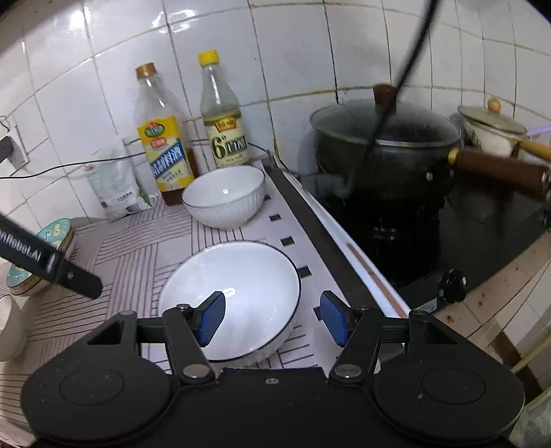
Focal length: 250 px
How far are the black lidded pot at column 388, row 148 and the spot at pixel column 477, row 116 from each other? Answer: 446 mm
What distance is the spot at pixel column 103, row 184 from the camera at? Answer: 408 mm
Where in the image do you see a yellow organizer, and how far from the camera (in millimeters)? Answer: There isn't a yellow organizer in this view.
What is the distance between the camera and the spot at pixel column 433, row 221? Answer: 377 mm
